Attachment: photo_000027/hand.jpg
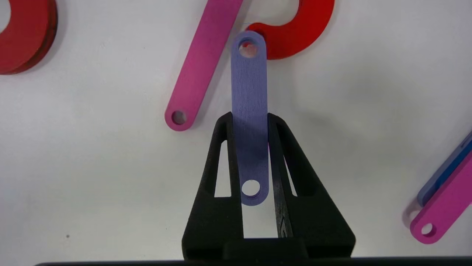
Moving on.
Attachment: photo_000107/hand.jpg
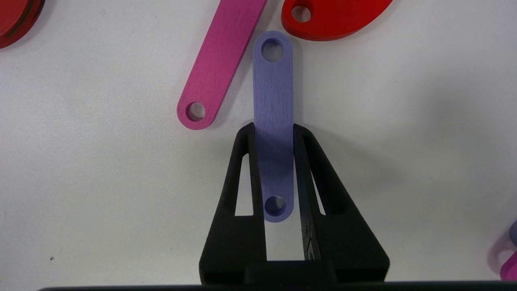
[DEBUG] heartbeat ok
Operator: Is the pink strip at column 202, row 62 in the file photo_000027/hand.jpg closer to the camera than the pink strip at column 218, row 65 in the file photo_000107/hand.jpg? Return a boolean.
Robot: false
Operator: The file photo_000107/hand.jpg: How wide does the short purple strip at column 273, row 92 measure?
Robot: approx. 0.017m
